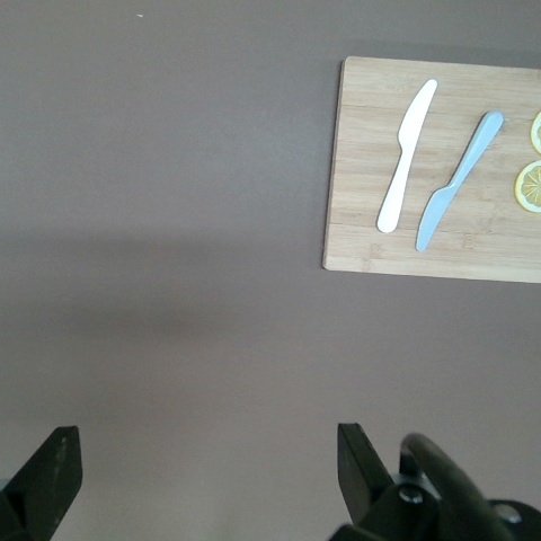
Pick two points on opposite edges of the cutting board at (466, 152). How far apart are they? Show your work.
Actual size ~ 23.8 cm
Endpoints: (458, 277), (473, 66)
Size in pixels = sqrt((473 - 458)**2 + (277 - 66)**2) = 212 px
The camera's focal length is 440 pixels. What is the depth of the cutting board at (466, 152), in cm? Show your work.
Depth = focal length * actual size / size in pixels = 440 * 23.8 / 212 = 49.4 cm
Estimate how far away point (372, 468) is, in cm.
11.8
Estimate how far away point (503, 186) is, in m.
0.500
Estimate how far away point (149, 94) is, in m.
0.492
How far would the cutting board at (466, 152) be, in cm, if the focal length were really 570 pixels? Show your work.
Depth = focal length * actual size / size in pixels = 570 * 23.8 / 212 = 64.0 cm
